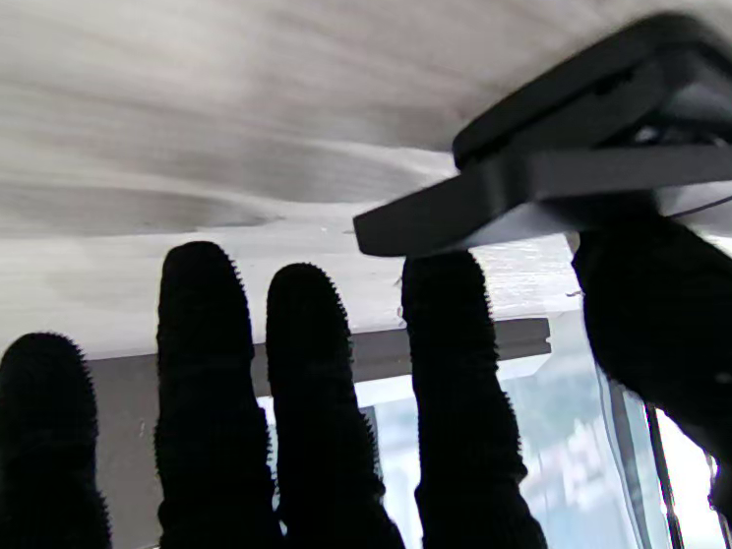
Camera distance of the point at (136, 494)? I need it in inches. Just the number.
15.8

farther from camera: the point at (730, 65) than the point at (89, 296)?
No

Find the distance between the point at (413, 112) and the camera. I need it in inches. Just the number.
3.1

Depth to the point at (425, 86), please. I need it in inches. Just the number.
2.8

In the actual world, the point at (136, 494) is how far from the point at (425, 86)? I need it in inches. Just the number.
16.7

Using depth, how far is the point at (730, 65) from the point at (546, 44)? I need it in inches. Just the number.
0.9

